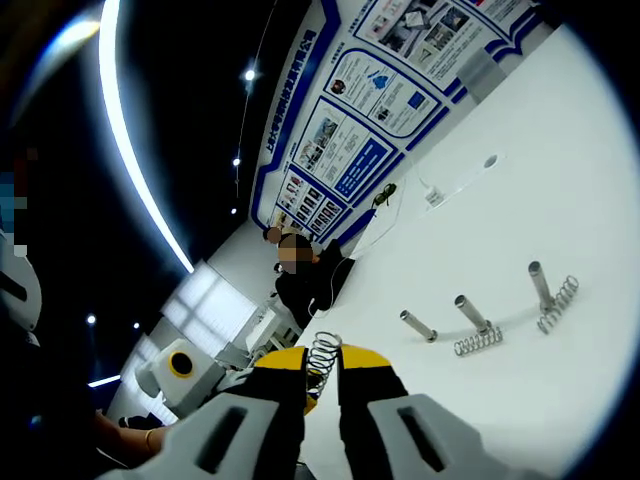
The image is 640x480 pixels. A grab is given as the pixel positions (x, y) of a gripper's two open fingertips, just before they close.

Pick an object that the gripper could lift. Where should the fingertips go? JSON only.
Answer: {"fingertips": [[455, 327], [493, 301]]}

